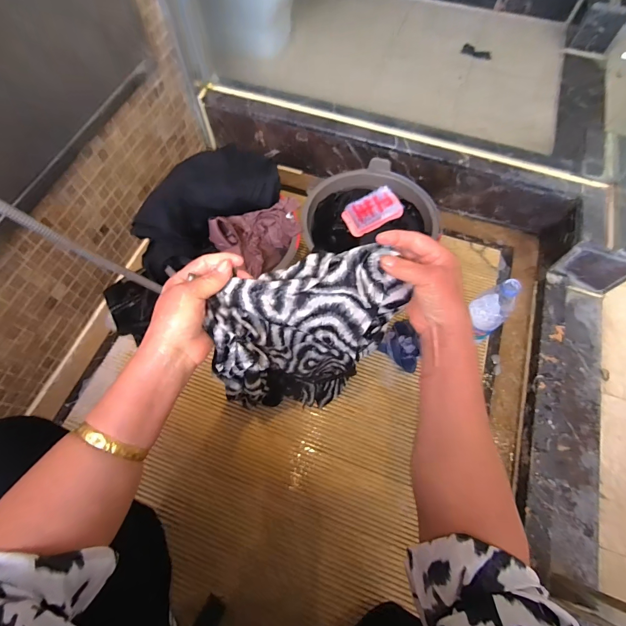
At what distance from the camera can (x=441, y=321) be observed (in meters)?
0.338

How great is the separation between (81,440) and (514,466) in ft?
2.359

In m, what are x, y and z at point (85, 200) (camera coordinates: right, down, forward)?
(-0.460, -0.225, 0.670)

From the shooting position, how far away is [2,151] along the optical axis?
19.59 inches

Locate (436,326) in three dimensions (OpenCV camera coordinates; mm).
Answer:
(128, 14, 343)

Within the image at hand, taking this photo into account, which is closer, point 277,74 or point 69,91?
point 69,91

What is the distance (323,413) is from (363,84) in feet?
3.705

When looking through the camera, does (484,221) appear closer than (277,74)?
Yes

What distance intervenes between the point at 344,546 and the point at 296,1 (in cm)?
170.8

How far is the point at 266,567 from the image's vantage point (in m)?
0.570

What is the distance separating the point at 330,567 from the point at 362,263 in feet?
1.760

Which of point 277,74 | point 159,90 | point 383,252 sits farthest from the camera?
point 277,74

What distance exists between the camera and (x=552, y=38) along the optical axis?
1.220 m

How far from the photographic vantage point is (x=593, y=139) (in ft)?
2.781

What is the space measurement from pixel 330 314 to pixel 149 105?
0.708m

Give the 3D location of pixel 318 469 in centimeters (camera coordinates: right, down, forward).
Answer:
(1.1, 30.7, 63.6)

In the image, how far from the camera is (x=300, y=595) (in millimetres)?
549

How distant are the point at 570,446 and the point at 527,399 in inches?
4.61

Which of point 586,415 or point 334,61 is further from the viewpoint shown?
point 334,61

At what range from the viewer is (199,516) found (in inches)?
23.40

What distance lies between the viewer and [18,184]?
0.528m

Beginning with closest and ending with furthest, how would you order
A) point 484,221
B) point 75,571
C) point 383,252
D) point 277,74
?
point 75,571 → point 383,252 → point 484,221 → point 277,74

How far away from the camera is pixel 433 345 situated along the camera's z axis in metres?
0.352
